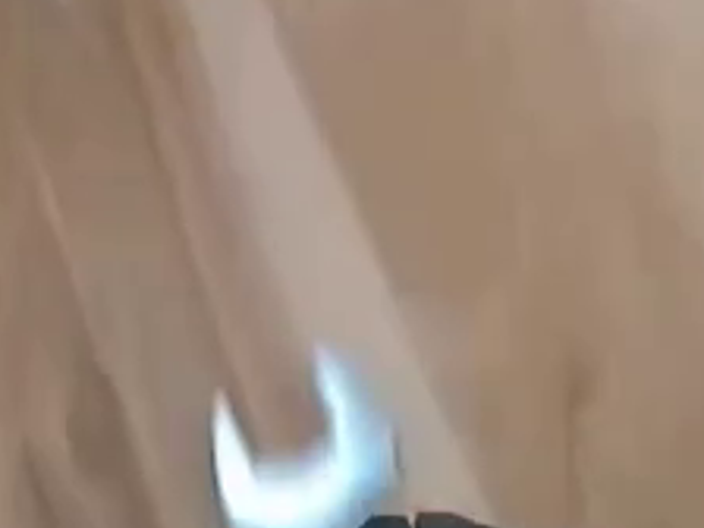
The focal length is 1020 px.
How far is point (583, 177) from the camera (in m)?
0.155
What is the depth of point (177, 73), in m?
0.166
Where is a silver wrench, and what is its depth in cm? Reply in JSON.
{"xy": [300, 501], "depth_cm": 14.9}
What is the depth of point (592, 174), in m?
0.155
